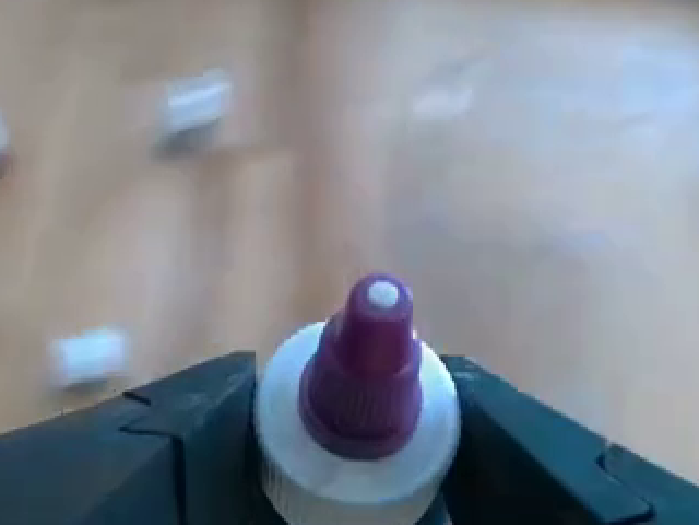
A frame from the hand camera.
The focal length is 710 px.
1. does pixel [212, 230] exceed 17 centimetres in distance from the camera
yes
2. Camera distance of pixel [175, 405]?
around 7.6 centimetres
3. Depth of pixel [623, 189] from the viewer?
around 44.5 centimetres
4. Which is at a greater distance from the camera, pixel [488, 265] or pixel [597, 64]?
pixel [597, 64]
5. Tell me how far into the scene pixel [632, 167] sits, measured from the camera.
around 45.4 centimetres
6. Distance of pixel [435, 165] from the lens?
around 41.8 centimetres
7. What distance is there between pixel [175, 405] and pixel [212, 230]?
around 29.1 centimetres
